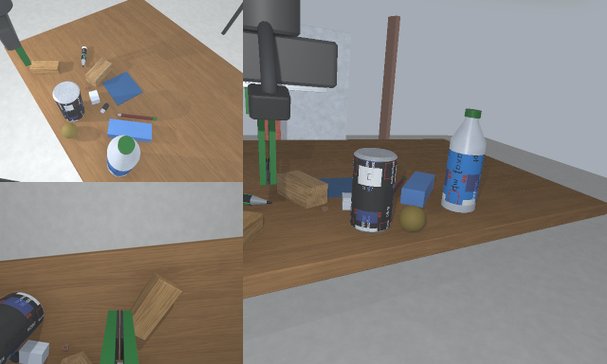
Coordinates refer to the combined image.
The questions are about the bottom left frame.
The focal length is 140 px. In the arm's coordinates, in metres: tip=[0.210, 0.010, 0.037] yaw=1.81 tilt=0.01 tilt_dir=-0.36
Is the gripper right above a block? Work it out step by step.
Block: pixel (153, 304)
Spot straight below the gripper: (121, 277)
Error right in the picture ~ 0.044 m
Error up in the picture ~ -0.027 m
Picture right, in the arm's axes = (cos(yaw), sin(yaw)) = (cos(1.81), sin(1.81)) = (-0.237, 0.972)
Picture up, in the arm's axes = (-sin(yaw), cos(yaw)) = (-0.972, -0.237)
Move = error right * picture right + error up * picture up = 0.044 * (-0.237, 0.972) + (-0.027) * (-0.972, -0.237) = (0.016, 0.049) m
Target = tip + move = (0.210, 0.010) + (0.016, 0.049) = (0.226, 0.059) m
Distance to move = sqrt(0.016**2 + 0.049**2) = 0.052 m
Lined up (within 0.02 m)? 0.052 >= 0.02, so no
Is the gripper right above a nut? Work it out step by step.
Nut: pixel (65, 348)
Spot straight below the gripper: (121, 277)
Error right in the picture ~ -0.094 m
Error up in the picture ~ -0.131 m
Picture right, in the arm's axes = (cos(yaw), sin(yaw)) = (cos(1.81), sin(1.81)) = (-0.237, 0.972)
Picture up, in the arm's axes = (-sin(yaw), cos(yaw)) = (-0.972, -0.237)
Move = error right * picture right + error up * picture up = -0.094 * (-0.237, 0.972) + (-0.131) * (-0.972, -0.237) = (0.150, -0.060) m
Target = tip + move = (0.210, 0.010) + (0.150, -0.060) = (0.360, -0.050) m
Distance to move = sqrt(0.150**2 + (-0.060)**2) = 0.162 m
Lined up (within 0.02 m)? 0.162 >= 0.02, so no
